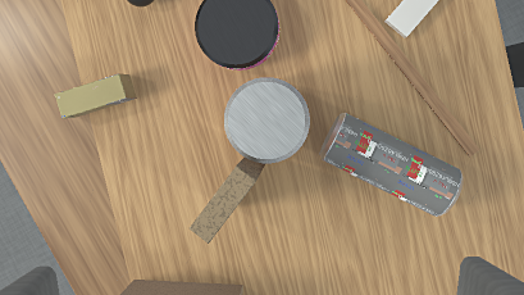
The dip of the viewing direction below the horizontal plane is 83°.
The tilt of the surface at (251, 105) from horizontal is 0°.
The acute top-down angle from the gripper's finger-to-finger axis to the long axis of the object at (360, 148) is 27°.
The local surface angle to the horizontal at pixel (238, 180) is 1°.
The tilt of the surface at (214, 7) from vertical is 90°.
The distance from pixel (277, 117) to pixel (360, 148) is 4in.
